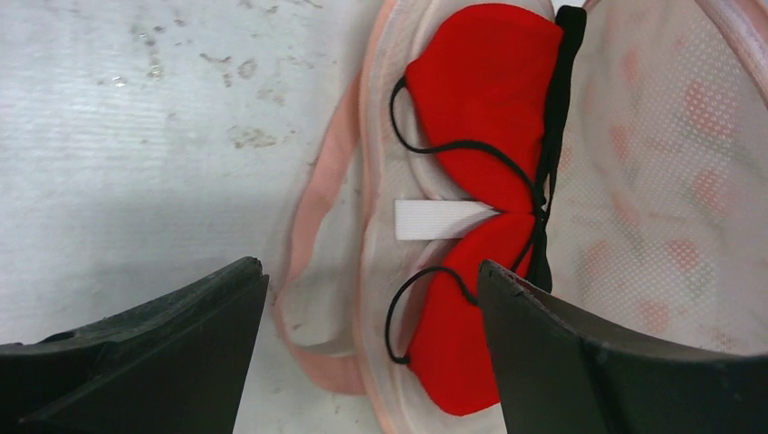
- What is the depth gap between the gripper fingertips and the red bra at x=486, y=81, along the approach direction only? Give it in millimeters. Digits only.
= 129
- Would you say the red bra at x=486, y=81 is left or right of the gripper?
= right
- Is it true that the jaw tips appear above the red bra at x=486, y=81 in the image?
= no
